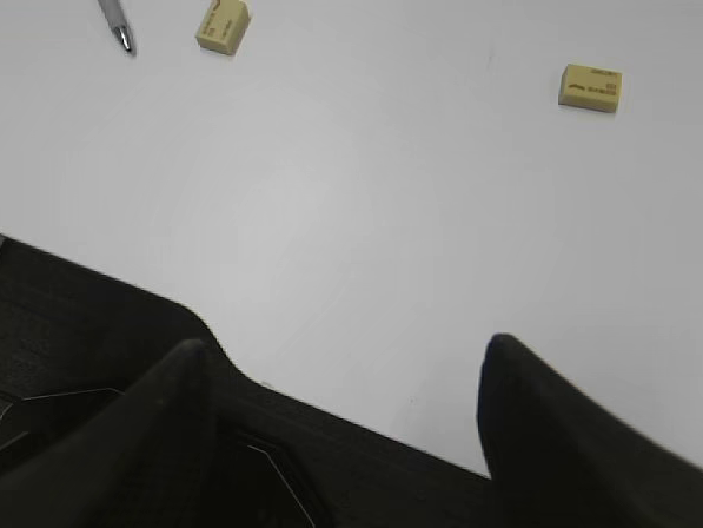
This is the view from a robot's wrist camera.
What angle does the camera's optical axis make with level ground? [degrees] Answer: 74°
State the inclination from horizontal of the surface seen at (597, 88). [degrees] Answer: 5°
